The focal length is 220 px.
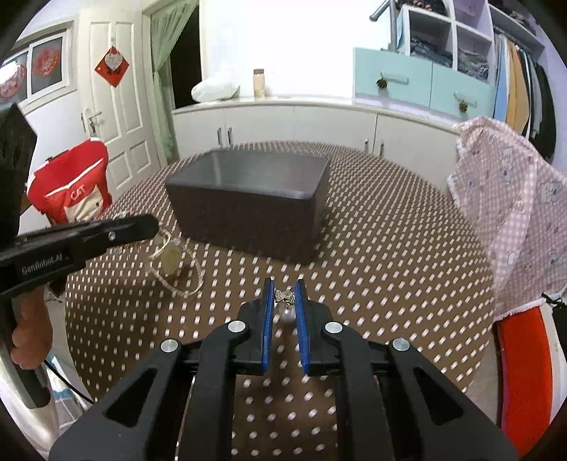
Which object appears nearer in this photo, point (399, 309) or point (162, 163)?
point (399, 309)

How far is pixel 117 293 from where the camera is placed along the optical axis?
0.16 meters

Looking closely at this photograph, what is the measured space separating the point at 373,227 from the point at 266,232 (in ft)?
0.41

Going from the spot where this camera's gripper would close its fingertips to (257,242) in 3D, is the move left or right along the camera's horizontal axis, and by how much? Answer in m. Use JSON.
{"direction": "left", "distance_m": 0.022}

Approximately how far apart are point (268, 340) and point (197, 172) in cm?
16.8

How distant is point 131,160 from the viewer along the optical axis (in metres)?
1.59

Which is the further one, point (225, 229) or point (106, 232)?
point (225, 229)

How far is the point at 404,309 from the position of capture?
14.4cm

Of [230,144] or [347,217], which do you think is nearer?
[347,217]

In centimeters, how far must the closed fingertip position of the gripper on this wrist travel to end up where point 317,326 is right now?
5.0

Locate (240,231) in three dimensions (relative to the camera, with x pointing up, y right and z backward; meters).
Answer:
(0.000, -0.036, -0.182)

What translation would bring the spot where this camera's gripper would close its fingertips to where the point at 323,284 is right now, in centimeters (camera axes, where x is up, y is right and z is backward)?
(-0.6, 3.1, -4.0)

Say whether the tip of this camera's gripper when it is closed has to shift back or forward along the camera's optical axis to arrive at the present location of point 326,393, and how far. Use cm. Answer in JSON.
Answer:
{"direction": "back", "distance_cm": 2.6}

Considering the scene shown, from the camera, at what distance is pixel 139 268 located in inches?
7.18

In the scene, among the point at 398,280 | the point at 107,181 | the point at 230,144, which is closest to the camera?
the point at 398,280

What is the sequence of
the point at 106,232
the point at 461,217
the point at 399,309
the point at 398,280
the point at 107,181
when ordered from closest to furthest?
the point at 106,232 < the point at 399,309 < the point at 398,280 < the point at 461,217 < the point at 107,181

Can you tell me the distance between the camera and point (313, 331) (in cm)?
7.8

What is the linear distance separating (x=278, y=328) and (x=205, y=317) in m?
0.05

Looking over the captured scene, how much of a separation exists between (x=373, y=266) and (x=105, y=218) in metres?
0.37

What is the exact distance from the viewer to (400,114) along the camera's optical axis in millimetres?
730

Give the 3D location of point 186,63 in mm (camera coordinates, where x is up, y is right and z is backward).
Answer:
(1721, -987, -1587)

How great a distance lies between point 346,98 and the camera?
112.9cm

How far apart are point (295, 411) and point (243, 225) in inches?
5.58

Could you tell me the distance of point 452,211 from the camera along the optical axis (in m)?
0.24

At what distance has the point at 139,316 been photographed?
141mm

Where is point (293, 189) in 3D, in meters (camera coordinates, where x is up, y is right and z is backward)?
(0.029, 0.007, -0.152)

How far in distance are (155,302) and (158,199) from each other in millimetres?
193
